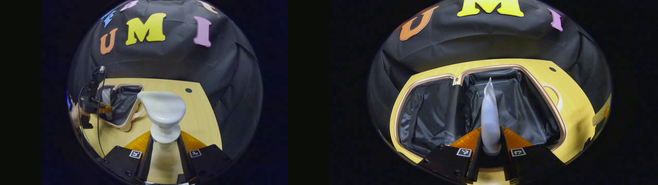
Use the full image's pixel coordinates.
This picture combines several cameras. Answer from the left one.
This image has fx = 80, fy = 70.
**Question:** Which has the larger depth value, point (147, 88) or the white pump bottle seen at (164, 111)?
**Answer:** Point (147, 88), it's more distant.

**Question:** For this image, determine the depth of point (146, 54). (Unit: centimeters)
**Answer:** Approximately 60 centimeters.

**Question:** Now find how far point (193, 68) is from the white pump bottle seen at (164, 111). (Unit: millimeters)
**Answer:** I get 719 millimeters.

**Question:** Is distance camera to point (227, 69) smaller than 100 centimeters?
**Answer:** Yes.

